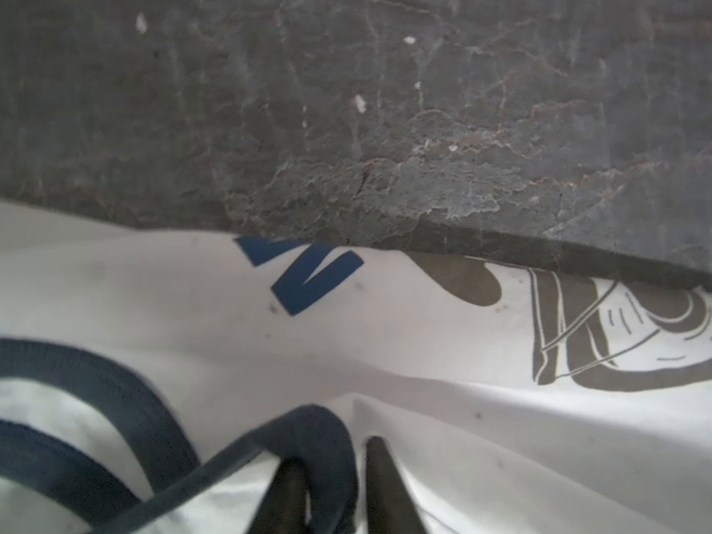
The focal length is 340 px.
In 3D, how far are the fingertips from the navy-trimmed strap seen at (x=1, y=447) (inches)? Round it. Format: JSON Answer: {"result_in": 4}
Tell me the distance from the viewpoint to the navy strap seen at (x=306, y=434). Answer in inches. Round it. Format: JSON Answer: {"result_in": 4}
